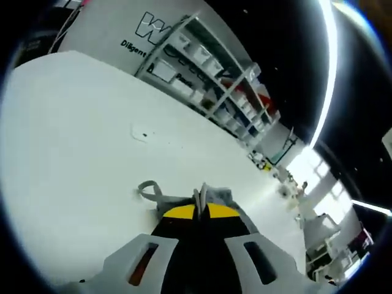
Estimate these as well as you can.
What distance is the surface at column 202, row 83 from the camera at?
around 2.7 m
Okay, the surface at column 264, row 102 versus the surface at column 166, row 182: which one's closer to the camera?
the surface at column 166, row 182
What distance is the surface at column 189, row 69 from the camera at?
around 2.3 m
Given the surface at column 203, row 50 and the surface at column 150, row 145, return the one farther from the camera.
the surface at column 203, row 50
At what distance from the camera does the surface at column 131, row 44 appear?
around 1.5 m
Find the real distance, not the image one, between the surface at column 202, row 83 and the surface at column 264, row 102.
around 2.7 m
